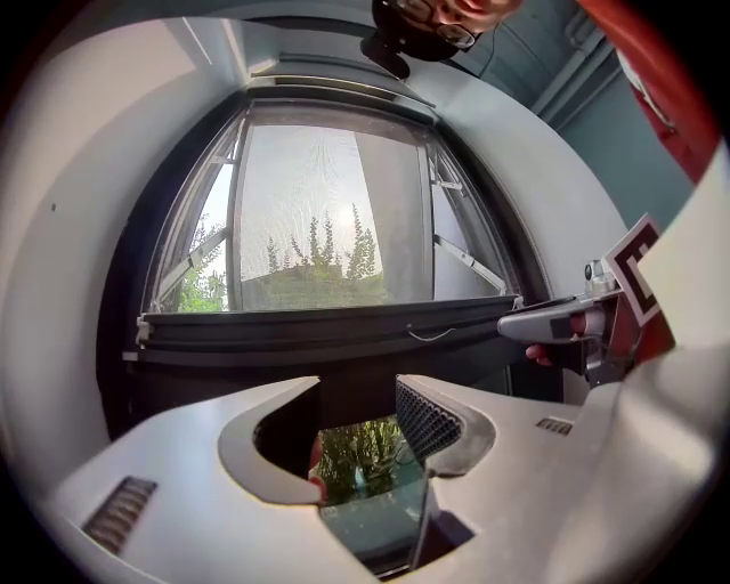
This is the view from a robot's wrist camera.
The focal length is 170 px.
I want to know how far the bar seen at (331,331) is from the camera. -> 18.0 cm
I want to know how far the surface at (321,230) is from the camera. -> 50.8 cm
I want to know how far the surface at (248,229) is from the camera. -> 44.0 cm
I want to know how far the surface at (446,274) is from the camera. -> 56.5 cm
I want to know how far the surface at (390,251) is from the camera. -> 58.5 cm
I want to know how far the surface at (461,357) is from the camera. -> 22.4 cm
